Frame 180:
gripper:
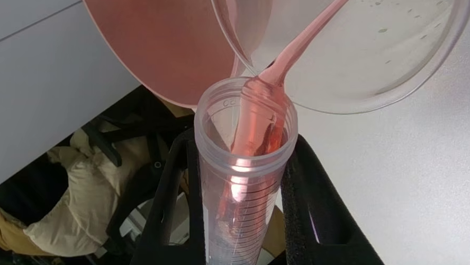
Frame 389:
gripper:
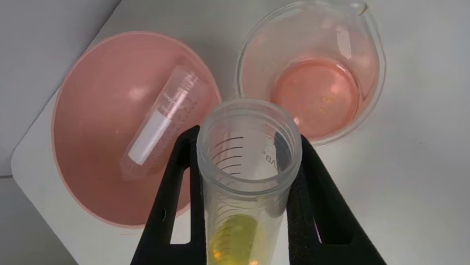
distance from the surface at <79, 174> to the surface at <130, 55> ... 0.109m
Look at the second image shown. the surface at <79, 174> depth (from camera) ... 0.279m
